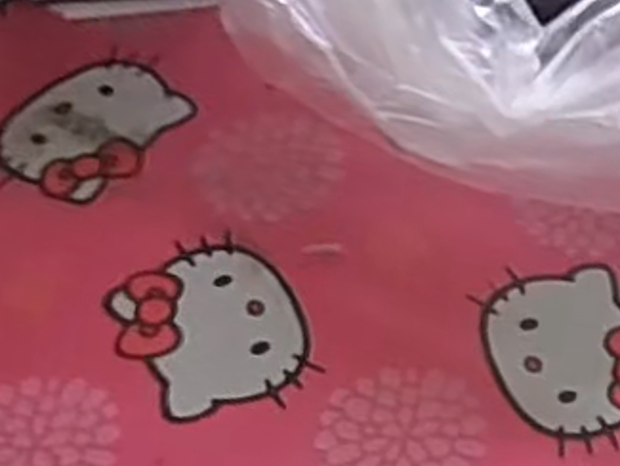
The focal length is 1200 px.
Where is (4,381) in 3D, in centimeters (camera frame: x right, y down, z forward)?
(-12.2, 6.1, 53.4)

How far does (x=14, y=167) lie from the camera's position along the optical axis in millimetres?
599

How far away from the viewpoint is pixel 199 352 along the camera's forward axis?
0.529 metres

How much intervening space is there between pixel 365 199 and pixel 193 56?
0.123 metres

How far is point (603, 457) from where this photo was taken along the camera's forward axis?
47.5 centimetres

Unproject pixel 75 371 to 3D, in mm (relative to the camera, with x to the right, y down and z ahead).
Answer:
(-95, 58, 532)

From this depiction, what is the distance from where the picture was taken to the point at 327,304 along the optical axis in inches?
21.01

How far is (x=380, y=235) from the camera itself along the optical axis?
0.550 m

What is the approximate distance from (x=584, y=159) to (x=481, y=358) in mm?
97

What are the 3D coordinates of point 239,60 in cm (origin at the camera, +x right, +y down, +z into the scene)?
(-3.3, -8.6, 61.4)

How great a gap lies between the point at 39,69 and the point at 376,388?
0.795ft

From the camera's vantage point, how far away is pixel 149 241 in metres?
0.562

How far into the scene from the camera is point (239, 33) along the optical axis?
2.025 ft

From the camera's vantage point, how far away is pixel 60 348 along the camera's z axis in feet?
1.766

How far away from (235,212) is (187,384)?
0.087 meters

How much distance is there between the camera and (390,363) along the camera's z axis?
1.689ft
